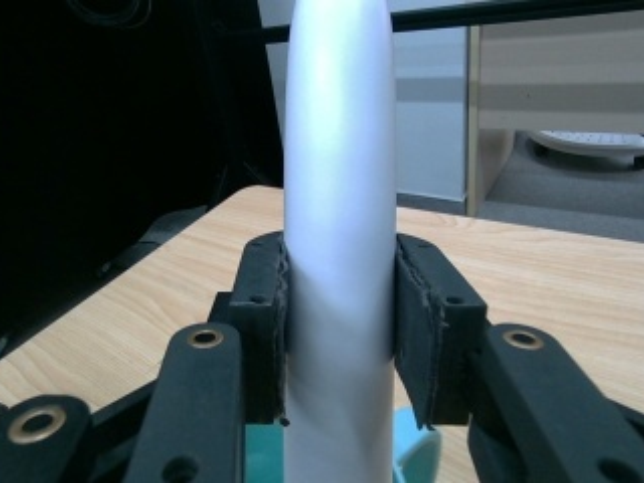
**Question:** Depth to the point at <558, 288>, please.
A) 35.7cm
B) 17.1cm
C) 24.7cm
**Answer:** A

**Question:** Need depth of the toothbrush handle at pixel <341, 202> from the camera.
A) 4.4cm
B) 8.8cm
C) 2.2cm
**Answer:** B

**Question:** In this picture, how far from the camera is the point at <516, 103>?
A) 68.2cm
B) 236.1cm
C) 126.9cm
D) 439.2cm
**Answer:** C

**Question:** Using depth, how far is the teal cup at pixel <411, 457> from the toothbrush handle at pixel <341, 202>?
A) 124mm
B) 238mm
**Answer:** A

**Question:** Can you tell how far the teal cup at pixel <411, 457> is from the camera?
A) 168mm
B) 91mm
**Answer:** A

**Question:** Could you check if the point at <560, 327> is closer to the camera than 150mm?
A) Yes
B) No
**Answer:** B

